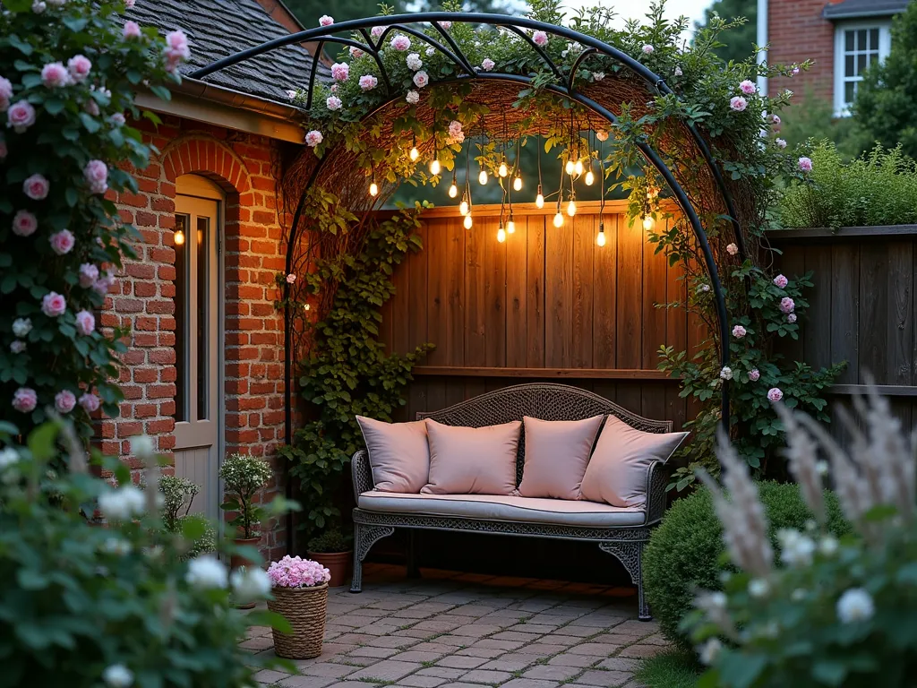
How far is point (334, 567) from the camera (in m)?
6.062
